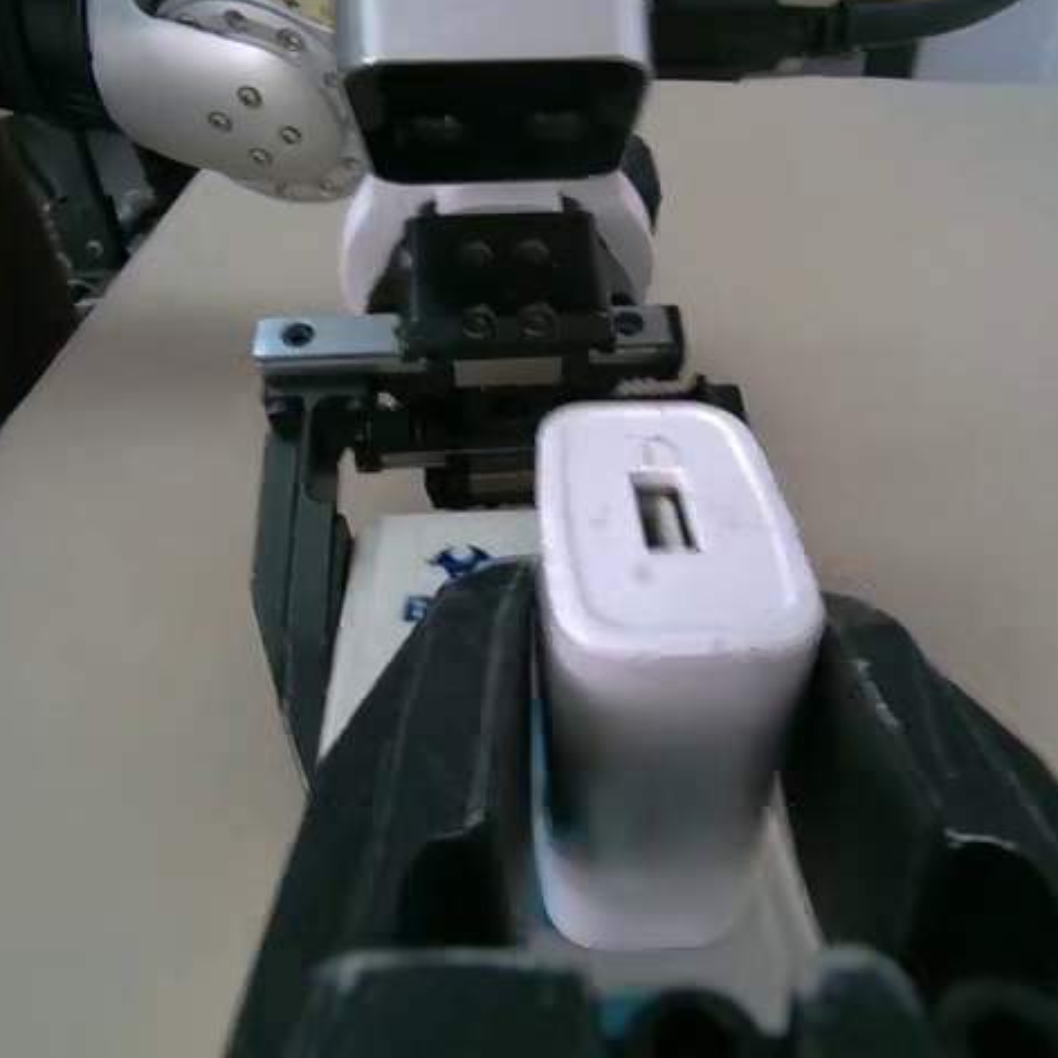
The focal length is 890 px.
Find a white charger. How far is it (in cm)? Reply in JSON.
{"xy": [681, 598], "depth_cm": 7.7}
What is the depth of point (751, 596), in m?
0.077
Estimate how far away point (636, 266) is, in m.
0.191
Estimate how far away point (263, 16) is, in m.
0.203
